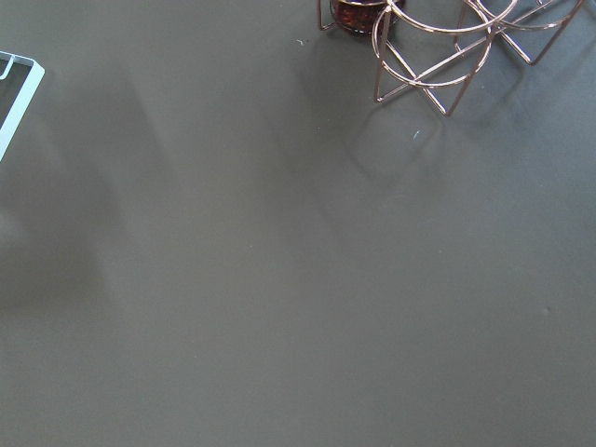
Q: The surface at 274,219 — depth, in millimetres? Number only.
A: 353
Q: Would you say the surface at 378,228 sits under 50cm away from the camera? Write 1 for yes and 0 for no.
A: 1
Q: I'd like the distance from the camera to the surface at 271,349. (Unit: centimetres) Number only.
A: 33
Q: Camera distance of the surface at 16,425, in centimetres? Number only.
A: 33
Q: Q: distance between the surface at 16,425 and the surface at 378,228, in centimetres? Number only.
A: 32
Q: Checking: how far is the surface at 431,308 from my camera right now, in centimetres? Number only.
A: 33
